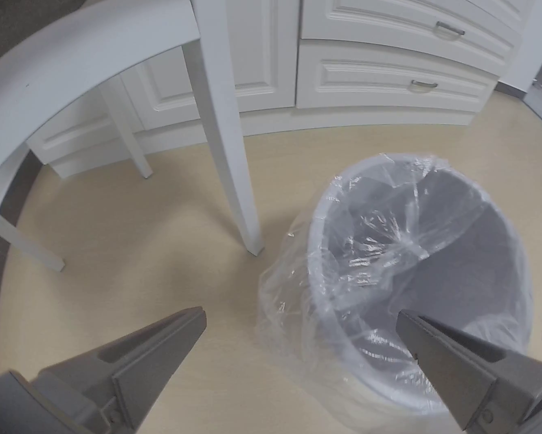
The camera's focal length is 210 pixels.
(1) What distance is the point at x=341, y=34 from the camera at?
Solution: approximately 34.4 centimeters
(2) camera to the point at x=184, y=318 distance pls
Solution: approximately 8.6 centimeters
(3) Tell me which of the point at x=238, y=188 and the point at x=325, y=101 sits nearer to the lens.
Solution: the point at x=238, y=188
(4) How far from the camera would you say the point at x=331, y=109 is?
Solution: approximately 53.7 centimeters
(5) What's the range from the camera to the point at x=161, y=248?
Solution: approximately 41.7 centimeters
